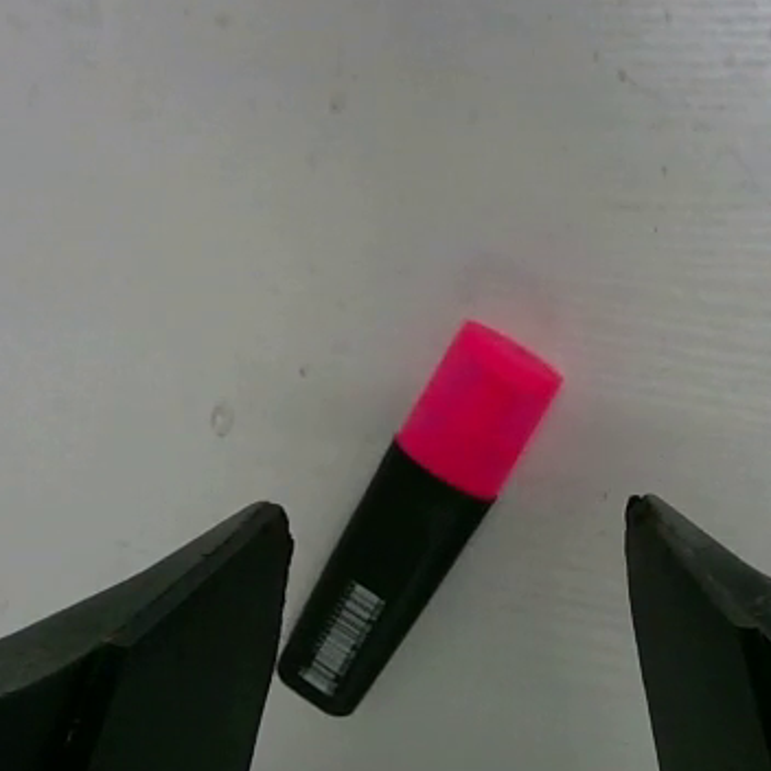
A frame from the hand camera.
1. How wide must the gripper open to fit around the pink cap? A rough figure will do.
1 in
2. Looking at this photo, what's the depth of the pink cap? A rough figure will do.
7 in
